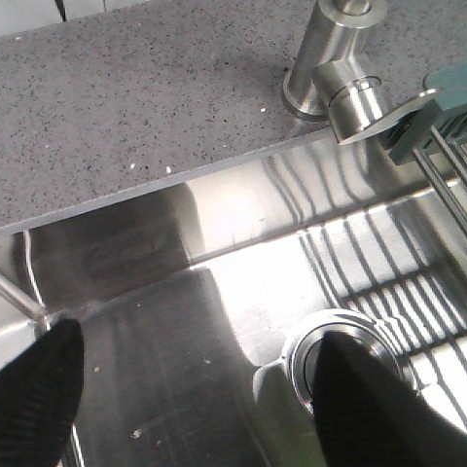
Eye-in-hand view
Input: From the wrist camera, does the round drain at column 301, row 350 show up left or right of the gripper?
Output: Right.
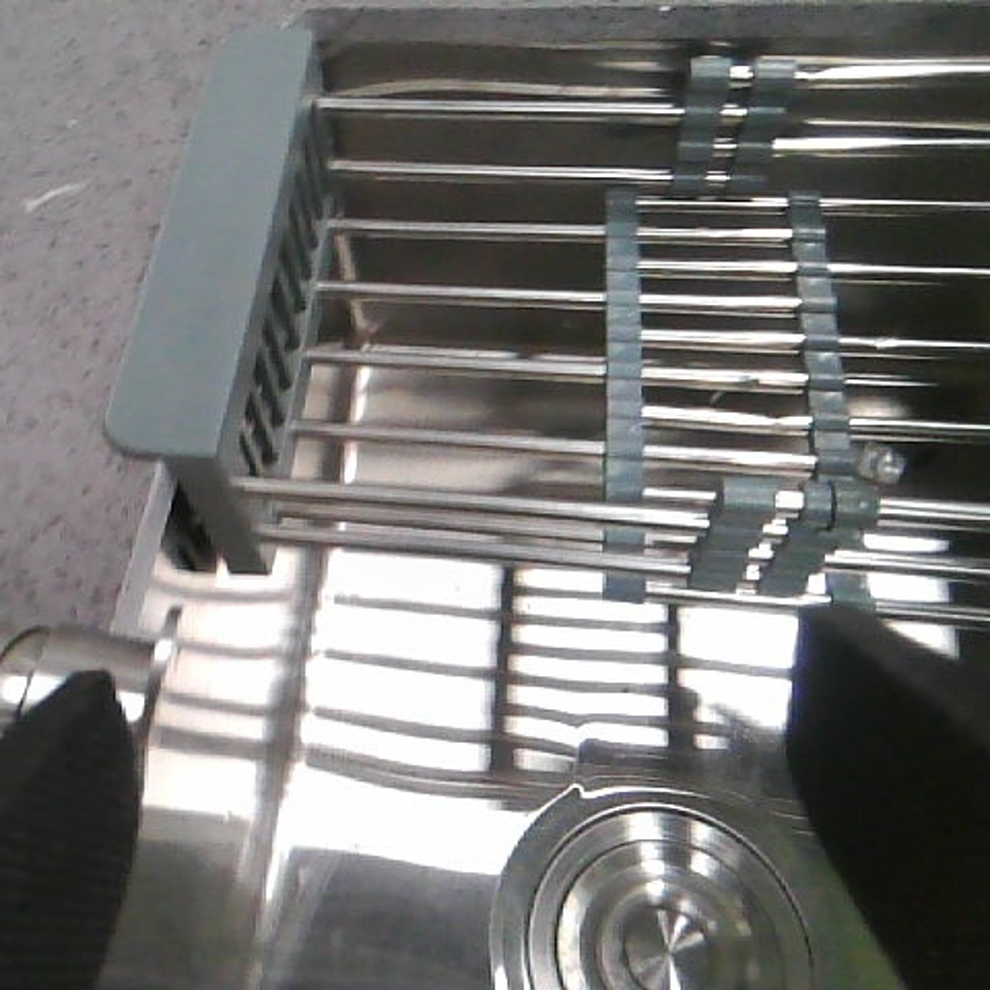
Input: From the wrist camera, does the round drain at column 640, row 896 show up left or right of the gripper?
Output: Right.
